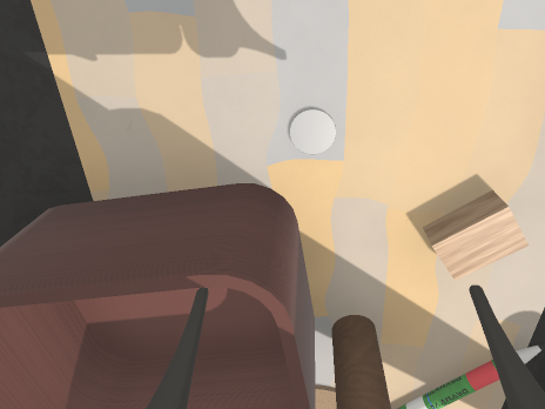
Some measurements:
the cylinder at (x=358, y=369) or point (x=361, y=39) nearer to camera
point (x=361, y=39)
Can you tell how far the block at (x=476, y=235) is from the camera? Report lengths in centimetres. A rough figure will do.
20
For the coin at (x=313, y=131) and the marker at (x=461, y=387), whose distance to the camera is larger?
marker
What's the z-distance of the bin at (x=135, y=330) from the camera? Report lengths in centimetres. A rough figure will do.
29
